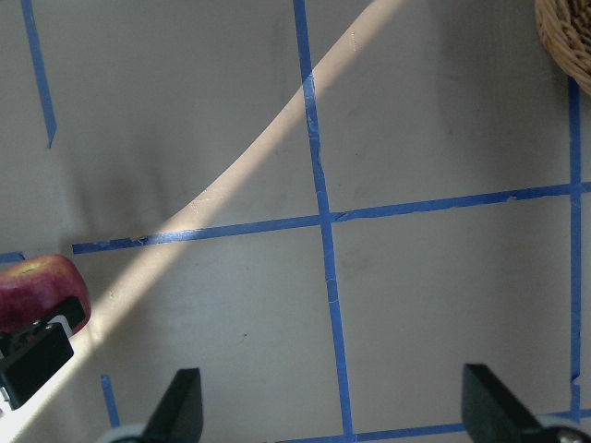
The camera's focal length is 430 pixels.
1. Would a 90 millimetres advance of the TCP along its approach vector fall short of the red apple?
Yes
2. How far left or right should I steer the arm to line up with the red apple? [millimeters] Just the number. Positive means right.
-223
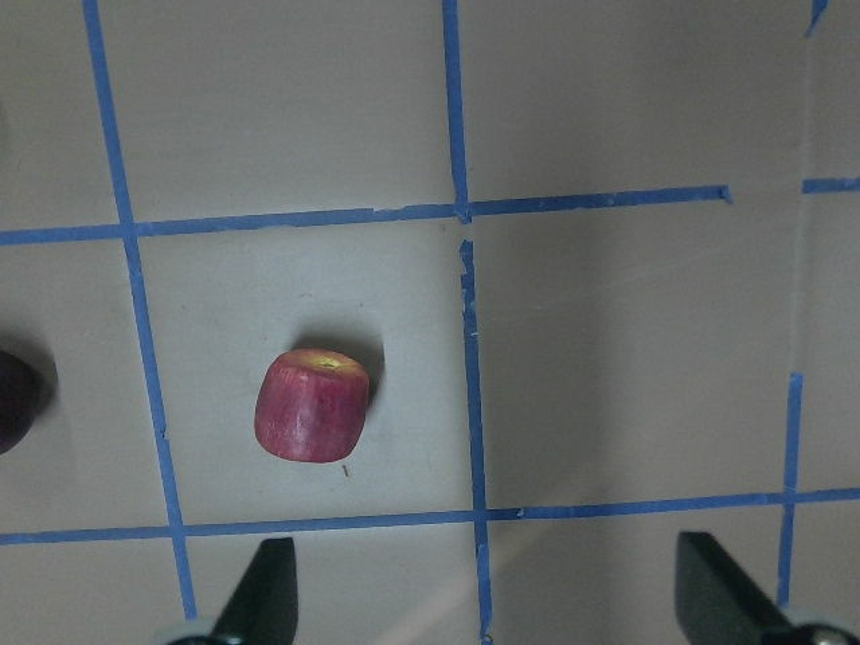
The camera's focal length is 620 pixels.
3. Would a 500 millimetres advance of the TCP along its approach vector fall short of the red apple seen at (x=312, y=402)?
No
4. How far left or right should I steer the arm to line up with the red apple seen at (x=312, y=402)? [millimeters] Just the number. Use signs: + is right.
-92
